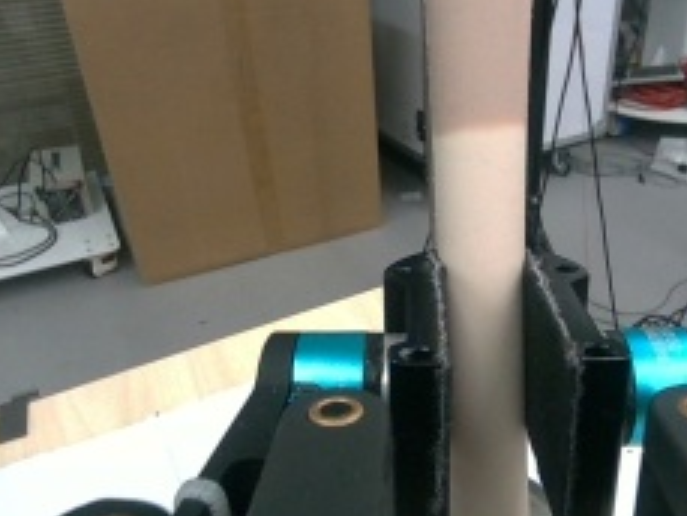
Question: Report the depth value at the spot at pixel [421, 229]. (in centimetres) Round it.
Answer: 204 centimetres

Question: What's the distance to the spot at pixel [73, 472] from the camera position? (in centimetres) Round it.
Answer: 43 centimetres

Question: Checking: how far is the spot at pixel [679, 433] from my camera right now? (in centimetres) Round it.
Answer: 6 centimetres

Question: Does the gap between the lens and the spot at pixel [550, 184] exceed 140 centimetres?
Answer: Yes

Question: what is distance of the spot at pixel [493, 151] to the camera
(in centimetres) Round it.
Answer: 8 centimetres

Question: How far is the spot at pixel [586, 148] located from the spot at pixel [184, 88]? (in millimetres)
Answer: 1544 millimetres

